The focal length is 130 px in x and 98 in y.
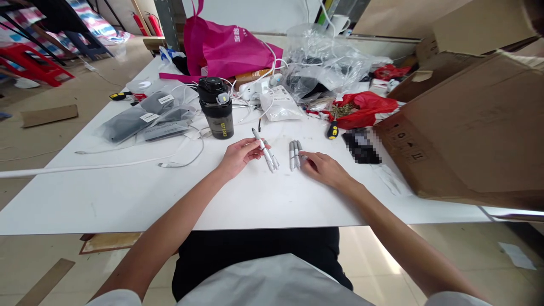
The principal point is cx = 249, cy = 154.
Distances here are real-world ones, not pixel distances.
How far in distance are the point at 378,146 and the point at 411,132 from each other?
0.304 feet

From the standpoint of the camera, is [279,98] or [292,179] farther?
[279,98]

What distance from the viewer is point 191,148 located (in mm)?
432

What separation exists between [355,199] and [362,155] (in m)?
0.237

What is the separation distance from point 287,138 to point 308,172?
0.180 m

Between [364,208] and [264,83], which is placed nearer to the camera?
[364,208]

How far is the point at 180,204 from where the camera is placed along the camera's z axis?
0.924 feet

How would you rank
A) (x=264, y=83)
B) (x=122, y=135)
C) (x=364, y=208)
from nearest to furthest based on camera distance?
(x=364, y=208)
(x=122, y=135)
(x=264, y=83)

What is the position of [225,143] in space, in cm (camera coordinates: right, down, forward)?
(-8.3, -5.2, 45.7)

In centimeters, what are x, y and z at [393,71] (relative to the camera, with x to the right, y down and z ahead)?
(80.8, -62.3, 74.8)

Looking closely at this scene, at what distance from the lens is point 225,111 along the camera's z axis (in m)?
0.354

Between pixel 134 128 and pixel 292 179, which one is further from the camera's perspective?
pixel 134 128

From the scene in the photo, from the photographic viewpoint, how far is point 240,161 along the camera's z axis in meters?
0.313

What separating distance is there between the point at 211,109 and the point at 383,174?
0.588m

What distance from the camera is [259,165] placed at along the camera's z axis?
0.410 metres

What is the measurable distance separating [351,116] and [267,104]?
1.005 ft

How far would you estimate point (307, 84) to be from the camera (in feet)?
1.718

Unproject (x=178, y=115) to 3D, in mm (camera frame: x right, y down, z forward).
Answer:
(-242, -176, 455)

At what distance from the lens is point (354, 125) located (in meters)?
0.509

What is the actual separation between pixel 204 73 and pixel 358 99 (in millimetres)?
668

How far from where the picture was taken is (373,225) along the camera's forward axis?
1.025ft

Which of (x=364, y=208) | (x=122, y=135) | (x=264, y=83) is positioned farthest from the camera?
(x=264, y=83)

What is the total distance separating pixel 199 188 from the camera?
0.966 ft
